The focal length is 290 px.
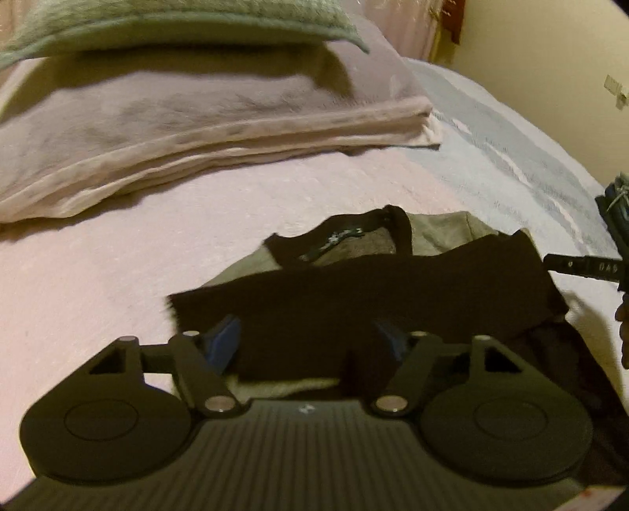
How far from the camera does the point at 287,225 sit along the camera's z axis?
0.295m

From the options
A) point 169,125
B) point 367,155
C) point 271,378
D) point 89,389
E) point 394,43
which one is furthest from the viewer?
point 394,43

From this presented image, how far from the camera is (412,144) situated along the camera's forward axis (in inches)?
17.66

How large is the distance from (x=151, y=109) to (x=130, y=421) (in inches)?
11.80

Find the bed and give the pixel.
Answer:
(98, 275)

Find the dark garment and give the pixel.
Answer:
(354, 291)

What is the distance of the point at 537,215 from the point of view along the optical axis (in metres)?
0.427

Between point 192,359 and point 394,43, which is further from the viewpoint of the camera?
point 394,43

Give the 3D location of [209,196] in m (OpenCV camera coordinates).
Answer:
(-0.112, -0.068, 0.296)

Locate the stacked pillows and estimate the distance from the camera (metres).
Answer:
[177,110], 0.255 metres

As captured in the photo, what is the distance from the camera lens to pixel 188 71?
0.253 m

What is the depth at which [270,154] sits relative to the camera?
0.345 metres

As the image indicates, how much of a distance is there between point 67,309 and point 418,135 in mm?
535

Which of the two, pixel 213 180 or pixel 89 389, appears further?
pixel 213 180

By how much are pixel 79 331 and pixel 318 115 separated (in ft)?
1.122

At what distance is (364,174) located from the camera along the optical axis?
0.374 metres

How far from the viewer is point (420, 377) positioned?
0.238 ft

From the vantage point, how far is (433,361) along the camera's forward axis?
8.1 cm

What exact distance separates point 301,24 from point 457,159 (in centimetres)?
37.0

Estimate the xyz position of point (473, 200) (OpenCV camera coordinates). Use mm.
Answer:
(249, -93, 406)
